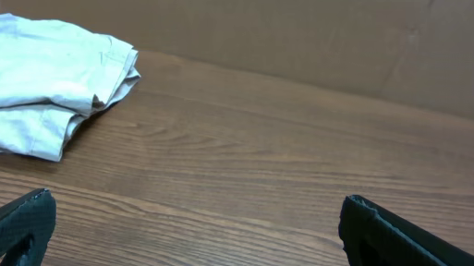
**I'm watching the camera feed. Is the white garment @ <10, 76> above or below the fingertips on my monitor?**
above

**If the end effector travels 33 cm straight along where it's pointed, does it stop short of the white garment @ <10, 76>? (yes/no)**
no

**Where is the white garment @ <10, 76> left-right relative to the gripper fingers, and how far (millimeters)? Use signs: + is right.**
-227

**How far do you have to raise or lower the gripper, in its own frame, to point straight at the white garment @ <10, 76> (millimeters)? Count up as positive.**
-59

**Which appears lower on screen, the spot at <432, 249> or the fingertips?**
the spot at <432, 249>

